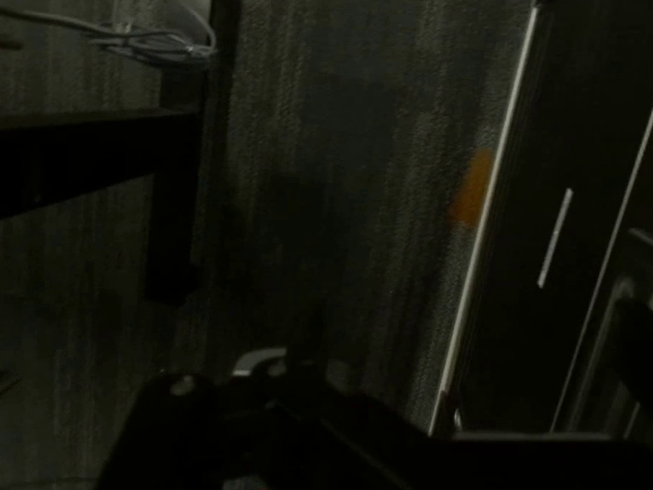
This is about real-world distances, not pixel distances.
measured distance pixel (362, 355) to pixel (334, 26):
24.8 in.
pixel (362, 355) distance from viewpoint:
42.6 in.
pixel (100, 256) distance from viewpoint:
42.4 in.
